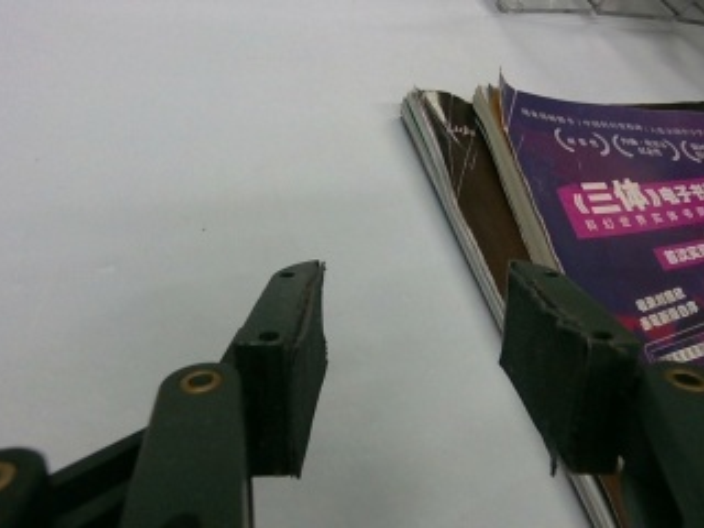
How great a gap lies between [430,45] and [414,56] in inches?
0.68

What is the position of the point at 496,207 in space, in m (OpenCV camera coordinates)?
(0.058, -0.022, 0.188)

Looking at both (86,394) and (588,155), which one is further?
(588,155)

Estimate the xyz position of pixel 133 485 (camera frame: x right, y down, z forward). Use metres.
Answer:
(-0.023, 0.024, 0.052)

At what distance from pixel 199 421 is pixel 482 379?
0.367ft

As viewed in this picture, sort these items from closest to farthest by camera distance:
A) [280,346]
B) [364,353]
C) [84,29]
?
[280,346] → [364,353] → [84,29]

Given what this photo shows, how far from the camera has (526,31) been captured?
28.8 cm

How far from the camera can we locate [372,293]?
0.534ft

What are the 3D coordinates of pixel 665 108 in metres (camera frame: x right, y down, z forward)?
(0.180, -0.089, 0.263)

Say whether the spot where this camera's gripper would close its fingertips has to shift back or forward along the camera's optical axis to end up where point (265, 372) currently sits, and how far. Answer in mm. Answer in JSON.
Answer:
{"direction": "back", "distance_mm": 40}

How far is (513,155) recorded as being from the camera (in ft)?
0.633

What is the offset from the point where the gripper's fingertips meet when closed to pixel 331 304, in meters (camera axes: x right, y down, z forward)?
(-0.022, 0.006, 0.045)

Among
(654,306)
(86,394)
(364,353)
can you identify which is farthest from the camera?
(654,306)

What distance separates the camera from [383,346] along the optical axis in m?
0.153

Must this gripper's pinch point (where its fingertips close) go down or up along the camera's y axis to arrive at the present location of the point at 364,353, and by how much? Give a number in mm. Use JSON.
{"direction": "down", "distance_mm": 20}

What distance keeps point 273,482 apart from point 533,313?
8.2 centimetres

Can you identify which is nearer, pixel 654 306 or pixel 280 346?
pixel 280 346

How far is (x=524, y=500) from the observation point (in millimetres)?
134

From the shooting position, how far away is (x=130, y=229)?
0.521 feet

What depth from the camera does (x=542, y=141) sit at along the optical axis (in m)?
0.205

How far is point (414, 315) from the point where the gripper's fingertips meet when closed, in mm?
50

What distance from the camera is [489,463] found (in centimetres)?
13.8

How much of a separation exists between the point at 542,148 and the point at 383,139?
69mm

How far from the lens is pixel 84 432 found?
4.88 inches

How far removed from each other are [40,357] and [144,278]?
0.034 meters

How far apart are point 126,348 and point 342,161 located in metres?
0.105

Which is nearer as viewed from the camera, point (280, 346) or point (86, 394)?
point (280, 346)
